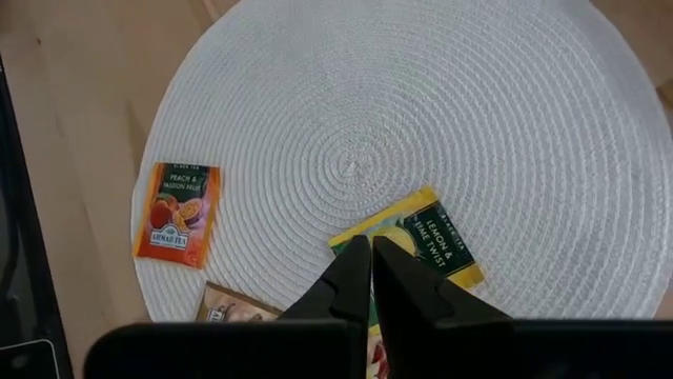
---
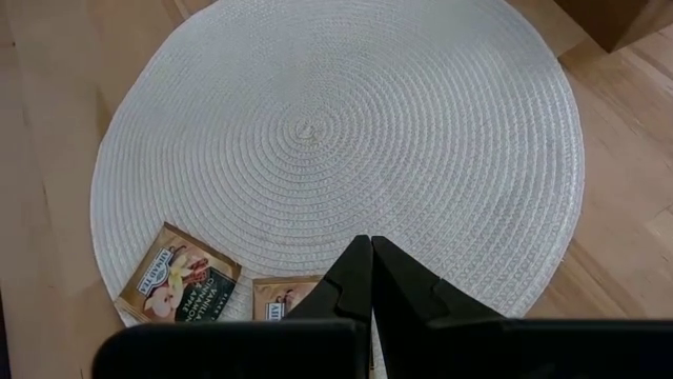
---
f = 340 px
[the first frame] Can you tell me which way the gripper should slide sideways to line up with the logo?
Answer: left
